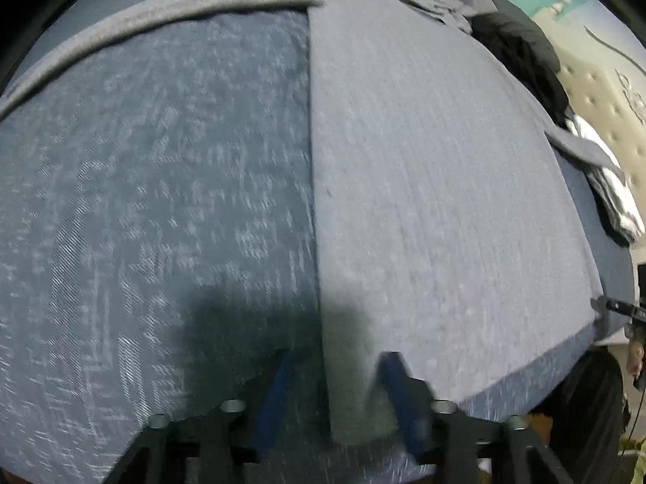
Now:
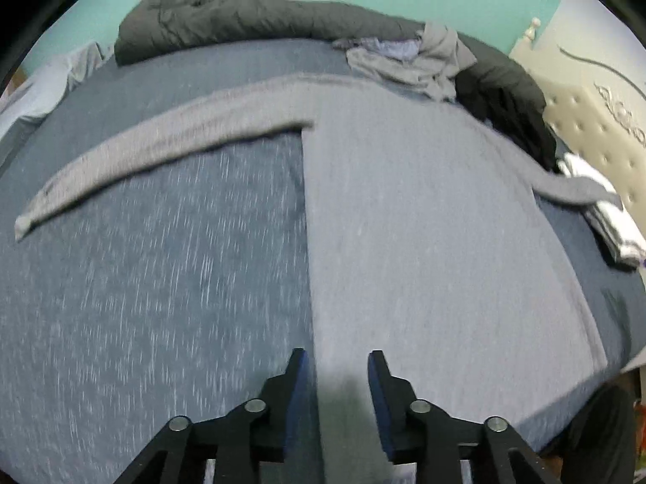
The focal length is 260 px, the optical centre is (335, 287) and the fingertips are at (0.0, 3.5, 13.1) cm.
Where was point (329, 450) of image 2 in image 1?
[334, 396]
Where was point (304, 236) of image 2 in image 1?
[304, 94]
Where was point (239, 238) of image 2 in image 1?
[217, 89]
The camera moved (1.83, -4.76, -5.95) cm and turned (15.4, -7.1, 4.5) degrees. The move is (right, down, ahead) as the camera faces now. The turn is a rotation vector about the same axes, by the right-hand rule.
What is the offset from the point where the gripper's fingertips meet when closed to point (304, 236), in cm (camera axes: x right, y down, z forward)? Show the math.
In image 1: (304, 94)
Lens distortion: too large to triangulate
Depth ≈ 25.0 cm
Right of the camera = (x − centre x) × depth ÷ focal length = (304 − 335) × 25.0 ÷ 260 = -3.0 cm
Down from the camera = (y − centre y) × depth ÷ focal length = (236 − 287) × 25.0 ÷ 260 = -4.9 cm
Offset = (right, down, depth) − fingertips = (-3.0, -4.9, 25.0) − (0.0, 3.5, 13.1) = (-3.0, -8.4, 11.9) cm
Between the fingers? no
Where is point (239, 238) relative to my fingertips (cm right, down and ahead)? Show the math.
In image 1: (217, 89)
Lens distortion: too large to triangulate
Depth ≈ 23.2 cm
Right of the camera ≈ -9.2 cm
Down from the camera ≈ -4.7 cm
Offset = (right, down, depth) − fingertips = (-9.2, -4.7, 23.2) − (0.0, 3.5, 13.1) = (-9.2, -8.2, 10.1) cm
Between the fingers? no
